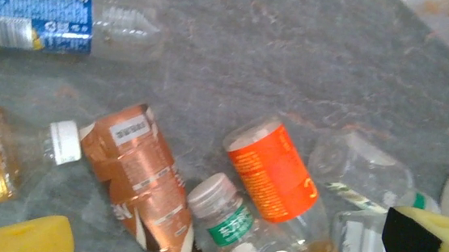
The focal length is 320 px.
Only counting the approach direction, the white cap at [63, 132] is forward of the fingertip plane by 0.120 m.
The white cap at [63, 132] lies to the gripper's left.
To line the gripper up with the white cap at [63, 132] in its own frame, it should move 0.114 m left and 0.040 m down.
